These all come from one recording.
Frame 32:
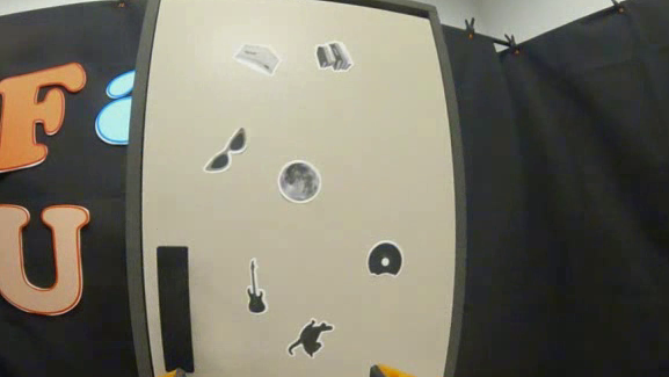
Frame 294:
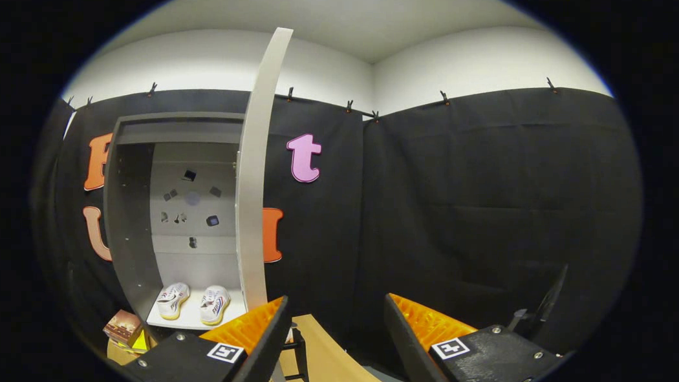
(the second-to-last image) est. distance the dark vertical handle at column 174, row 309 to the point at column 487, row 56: 54.2 inches
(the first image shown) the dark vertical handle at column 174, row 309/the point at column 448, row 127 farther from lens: The point at column 448, row 127
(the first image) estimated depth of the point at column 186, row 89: 13.9 inches
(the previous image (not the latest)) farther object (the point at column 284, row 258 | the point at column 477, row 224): The point at column 477, row 224
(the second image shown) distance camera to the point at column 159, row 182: 21.6 inches
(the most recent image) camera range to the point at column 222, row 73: 32.0 inches
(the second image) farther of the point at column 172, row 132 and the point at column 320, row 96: The point at column 320, row 96
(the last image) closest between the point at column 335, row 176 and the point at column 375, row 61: The point at column 335, row 176
